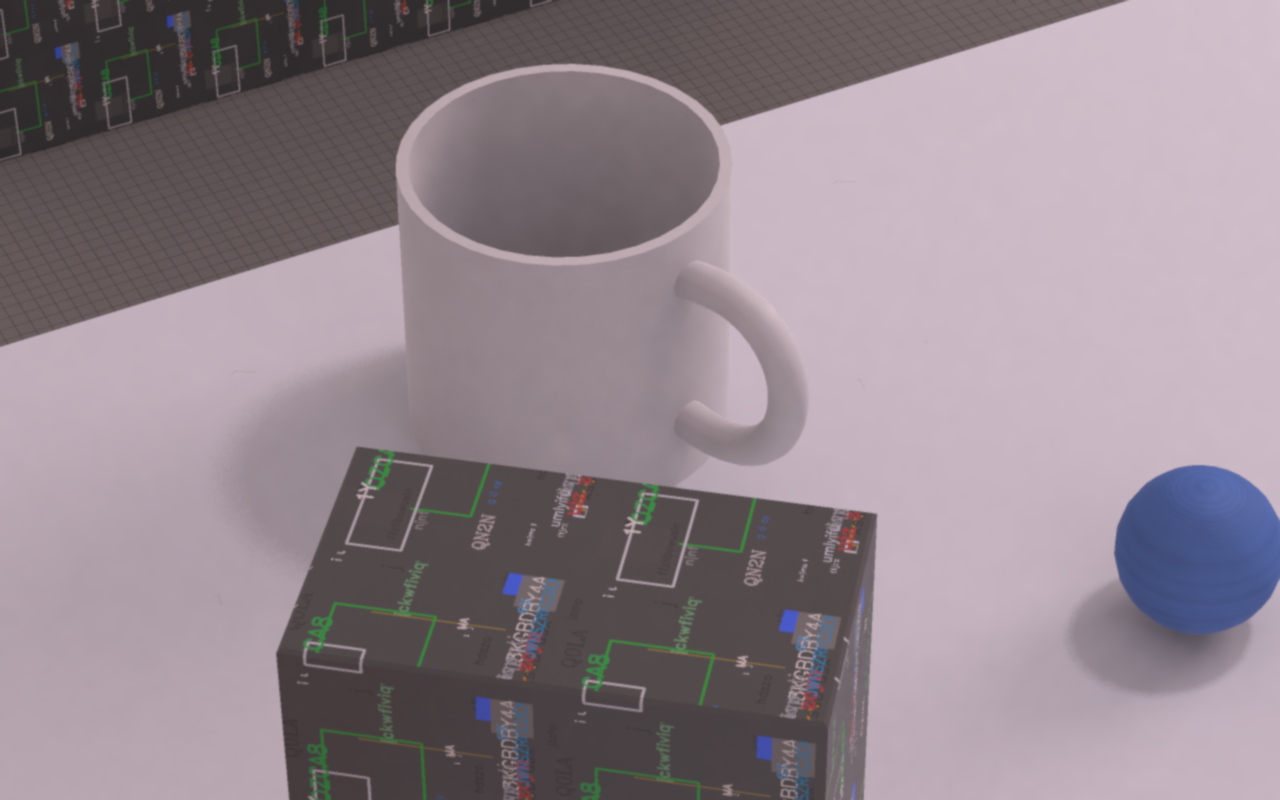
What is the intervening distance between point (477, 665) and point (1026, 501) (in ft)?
0.97

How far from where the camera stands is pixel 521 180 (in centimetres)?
98.3

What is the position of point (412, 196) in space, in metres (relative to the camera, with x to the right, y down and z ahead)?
(-0.054, -0.049, 0.925)

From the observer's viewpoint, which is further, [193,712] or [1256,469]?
[1256,469]

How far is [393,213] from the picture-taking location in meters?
2.52

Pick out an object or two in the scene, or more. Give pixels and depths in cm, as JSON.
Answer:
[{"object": "ball", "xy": [1198, 549], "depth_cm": 89.4}]

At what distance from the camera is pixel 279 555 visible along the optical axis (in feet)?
3.09

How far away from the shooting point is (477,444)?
0.95 metres

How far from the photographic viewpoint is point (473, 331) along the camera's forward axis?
92.5cm

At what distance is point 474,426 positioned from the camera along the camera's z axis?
945 mm

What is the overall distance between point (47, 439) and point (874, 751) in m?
0.23

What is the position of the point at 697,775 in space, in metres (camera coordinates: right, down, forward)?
(0.010, 0.067, 0.691)

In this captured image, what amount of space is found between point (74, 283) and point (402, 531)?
70.28 inches

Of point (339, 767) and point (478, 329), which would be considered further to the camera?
point (478, 329)

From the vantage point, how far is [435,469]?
72.9 cm

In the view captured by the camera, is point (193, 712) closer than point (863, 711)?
No

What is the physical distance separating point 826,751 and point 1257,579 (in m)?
0.24

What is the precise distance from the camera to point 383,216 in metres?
2.52
